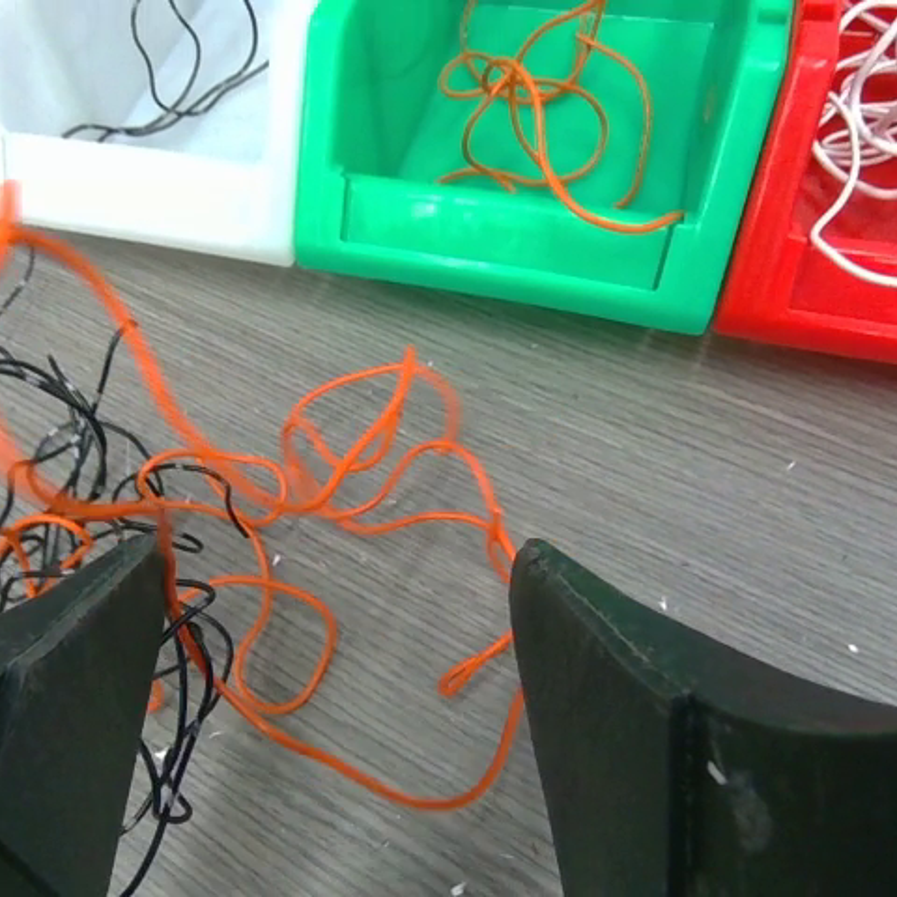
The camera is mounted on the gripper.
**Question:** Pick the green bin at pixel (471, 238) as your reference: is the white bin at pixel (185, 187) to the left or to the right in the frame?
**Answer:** left

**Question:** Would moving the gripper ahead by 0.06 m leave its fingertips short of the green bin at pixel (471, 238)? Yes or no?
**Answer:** yes

